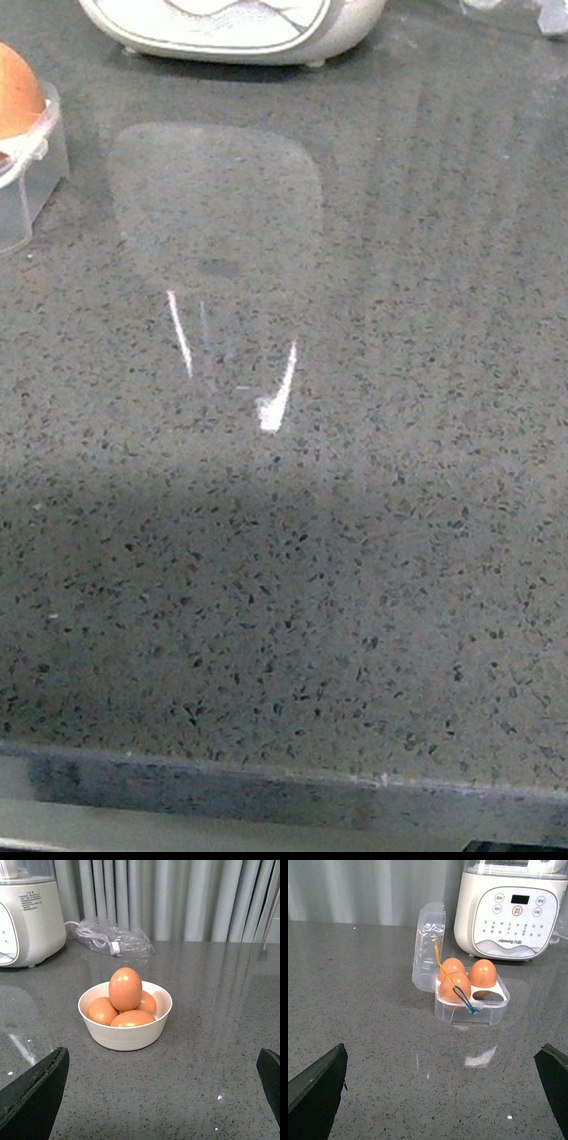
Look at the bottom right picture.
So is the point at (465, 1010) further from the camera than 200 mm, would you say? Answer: yes
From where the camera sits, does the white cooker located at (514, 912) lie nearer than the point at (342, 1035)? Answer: no
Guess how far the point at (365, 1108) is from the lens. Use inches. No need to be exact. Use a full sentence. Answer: Seen from the camera, the point at (365, 1108) lies at a depth of 8 in.
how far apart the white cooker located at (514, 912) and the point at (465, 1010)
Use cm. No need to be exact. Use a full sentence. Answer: Taking depth into account, the white cooker located at (514, 912) and the point at (465, 1010) are 25 cm apart.
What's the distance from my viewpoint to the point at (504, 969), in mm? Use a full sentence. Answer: From the lens, the point at (504, 969) is about 487 mm away.
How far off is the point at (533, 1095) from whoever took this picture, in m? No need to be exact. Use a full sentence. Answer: Measured from the camera, the point at (533, 1095) is 0.23 m away.
